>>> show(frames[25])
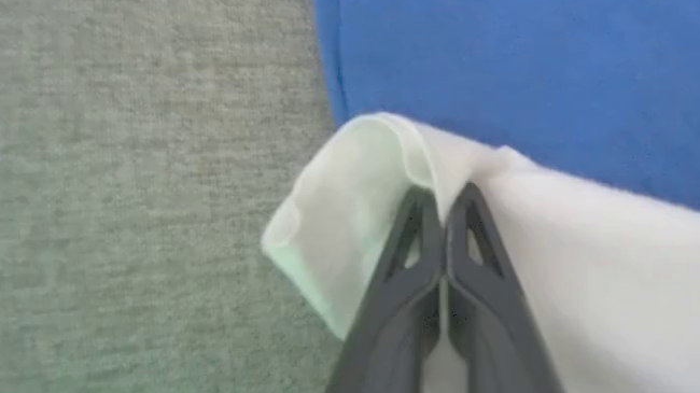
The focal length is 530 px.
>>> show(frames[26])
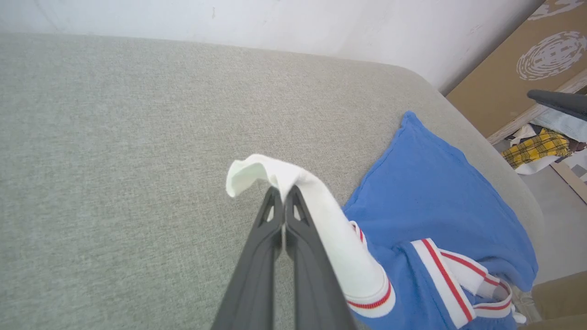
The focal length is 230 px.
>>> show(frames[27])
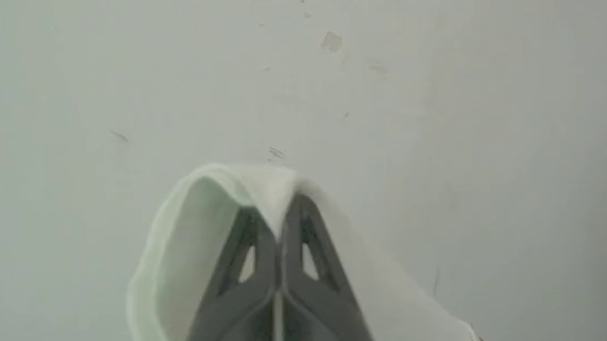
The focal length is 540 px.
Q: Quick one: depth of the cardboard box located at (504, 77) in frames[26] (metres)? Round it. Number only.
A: 0.80
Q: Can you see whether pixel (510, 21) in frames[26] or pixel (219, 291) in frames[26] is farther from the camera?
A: pixel (510, 21) in frames[26]
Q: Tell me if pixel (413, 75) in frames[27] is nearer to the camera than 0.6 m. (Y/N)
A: Y.
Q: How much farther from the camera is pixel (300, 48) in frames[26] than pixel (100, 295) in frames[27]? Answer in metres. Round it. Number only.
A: 0.14
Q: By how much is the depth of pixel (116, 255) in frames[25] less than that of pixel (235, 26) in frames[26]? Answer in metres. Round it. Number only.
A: 0.36
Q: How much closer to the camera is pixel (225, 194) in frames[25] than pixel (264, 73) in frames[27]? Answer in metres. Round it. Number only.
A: 0.31
